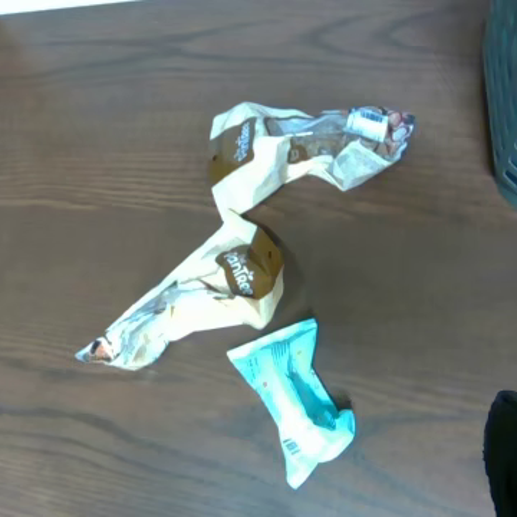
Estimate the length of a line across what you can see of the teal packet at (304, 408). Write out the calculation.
Actual size ~ 11.5 cm
Endpoints: (269, 333), (329, 460)
Size in the image = sqrt((329 - 269)**2 + (460 - 333)**2) = 140 px
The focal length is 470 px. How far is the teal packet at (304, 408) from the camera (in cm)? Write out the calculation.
Distance = focal length * actual size / size in the image = 470 * 11.5 / 140 = 38.6 cm
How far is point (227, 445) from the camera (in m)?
0.425
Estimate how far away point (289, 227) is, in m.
0.490
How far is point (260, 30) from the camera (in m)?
0.605
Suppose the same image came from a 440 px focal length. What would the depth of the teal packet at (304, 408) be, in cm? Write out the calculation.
Distance = focal length * actual size / size in the image = 440 * 11.5 / 140 = 36.1 cm
